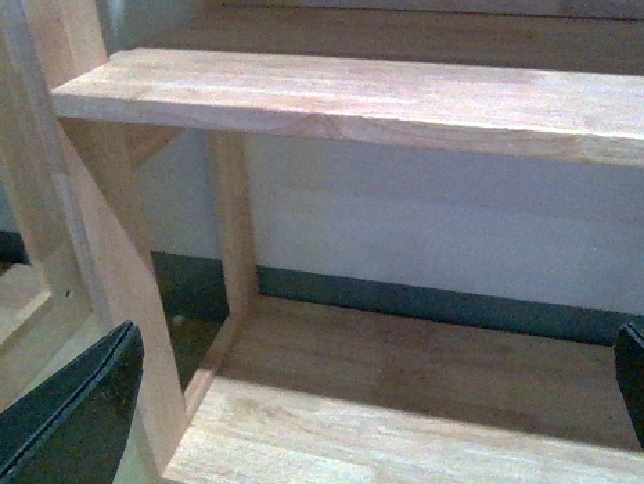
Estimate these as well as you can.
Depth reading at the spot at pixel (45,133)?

About 36.7 centimetres

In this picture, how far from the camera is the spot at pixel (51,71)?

About 34.4 centimetres

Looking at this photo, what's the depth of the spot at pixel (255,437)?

About 61.6 centimetres

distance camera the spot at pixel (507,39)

About 43.4 centimetres

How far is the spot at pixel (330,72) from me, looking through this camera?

About 36.8 centimetres

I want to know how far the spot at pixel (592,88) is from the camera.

About 33.5 centimetres

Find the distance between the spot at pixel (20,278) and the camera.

About 87.3 centimetres

